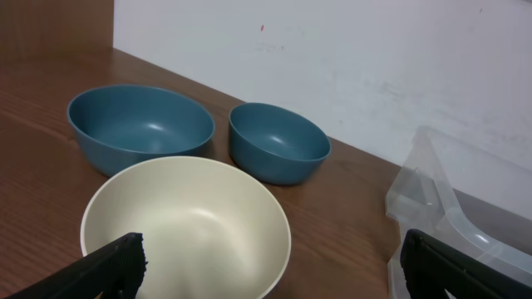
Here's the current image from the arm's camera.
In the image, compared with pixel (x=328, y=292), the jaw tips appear higher.
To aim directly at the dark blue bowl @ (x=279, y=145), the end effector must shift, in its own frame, down.
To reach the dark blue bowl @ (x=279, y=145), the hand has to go right.
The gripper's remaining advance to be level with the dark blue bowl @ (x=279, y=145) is 38 cm.
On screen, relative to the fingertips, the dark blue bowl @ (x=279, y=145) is higher.
